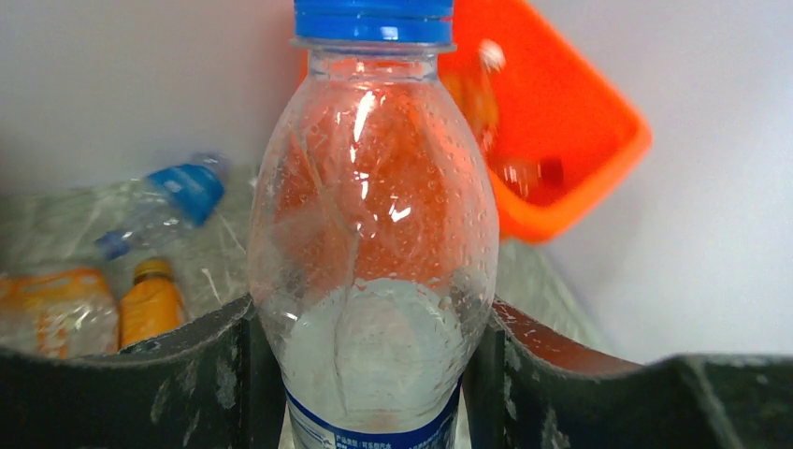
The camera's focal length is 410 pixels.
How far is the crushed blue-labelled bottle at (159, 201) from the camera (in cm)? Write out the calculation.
Real size ~ 8.9 cm
Endpoints: (147, 176), (178, 238)
Apparent size = sqrt((178 - 147)**2 + (238 - 176)**2) = 69 px
Distance = focal length * real size / apparent size = 410 * 8.9 / 69 = 52.9 cm
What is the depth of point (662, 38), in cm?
62.5
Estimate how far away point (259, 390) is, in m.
0.097
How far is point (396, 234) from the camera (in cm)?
8.0
